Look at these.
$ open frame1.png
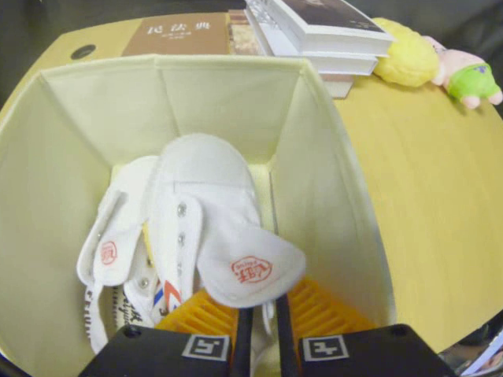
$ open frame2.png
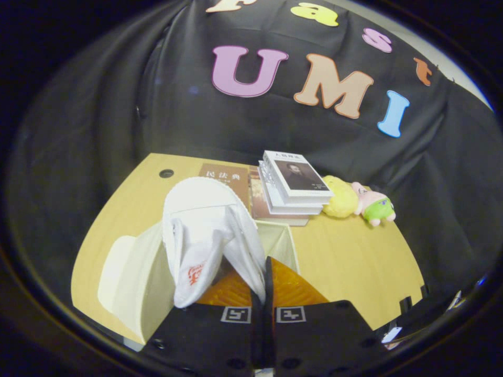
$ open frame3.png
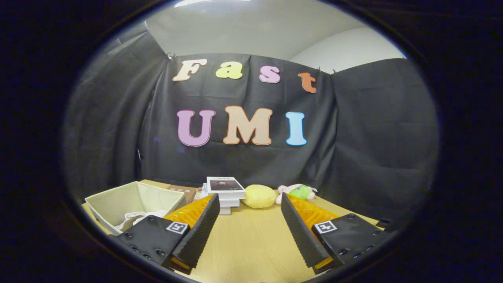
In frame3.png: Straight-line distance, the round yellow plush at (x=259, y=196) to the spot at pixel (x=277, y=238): 259 mm.
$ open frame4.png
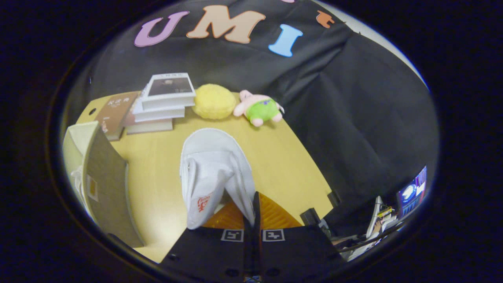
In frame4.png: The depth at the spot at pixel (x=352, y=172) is 712 mm.
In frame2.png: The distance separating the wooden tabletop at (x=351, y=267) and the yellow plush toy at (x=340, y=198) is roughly 266 mm.
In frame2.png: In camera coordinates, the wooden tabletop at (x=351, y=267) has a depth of 393 mm.
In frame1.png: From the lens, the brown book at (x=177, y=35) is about 355 mm away.
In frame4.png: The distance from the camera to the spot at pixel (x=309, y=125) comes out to 998 mm.
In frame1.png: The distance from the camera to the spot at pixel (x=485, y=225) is 288 mm.
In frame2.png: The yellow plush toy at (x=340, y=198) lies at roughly 525 mm from the camera.
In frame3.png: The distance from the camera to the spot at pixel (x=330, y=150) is 1069 mm.
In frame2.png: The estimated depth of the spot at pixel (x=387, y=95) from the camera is 551 mm.
